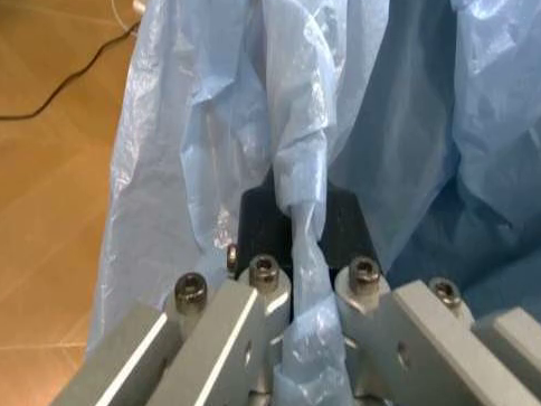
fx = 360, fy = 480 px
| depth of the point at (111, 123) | 99 centimetres. |
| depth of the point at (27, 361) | 70 centimetres. |
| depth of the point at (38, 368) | 71 centimetres. |
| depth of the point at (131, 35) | 115 centimetres. |
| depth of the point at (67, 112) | 96 centimetres. |
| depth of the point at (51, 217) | 83 centimetres. |
